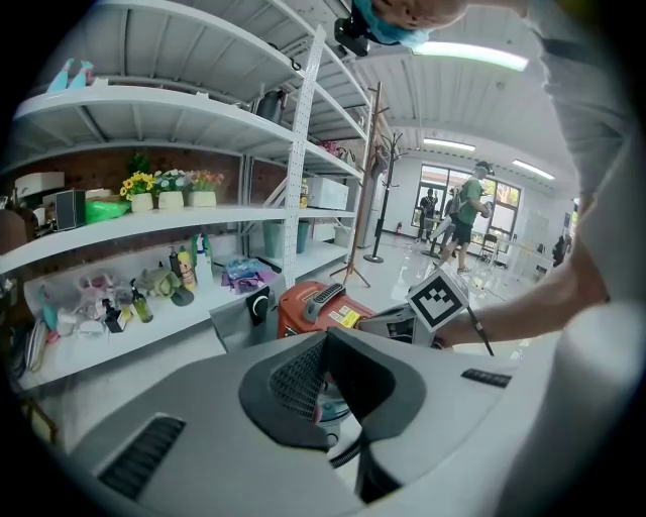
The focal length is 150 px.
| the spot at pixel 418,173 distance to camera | 160 inches |
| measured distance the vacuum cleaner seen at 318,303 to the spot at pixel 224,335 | 11 inches |
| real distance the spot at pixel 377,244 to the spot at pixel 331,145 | 54 inches |
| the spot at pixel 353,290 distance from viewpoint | 50 inches |
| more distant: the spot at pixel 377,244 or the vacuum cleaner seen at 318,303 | the spot at pixel 377,244 |
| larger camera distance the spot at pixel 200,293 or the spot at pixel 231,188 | the spot at pixel 231,188 |
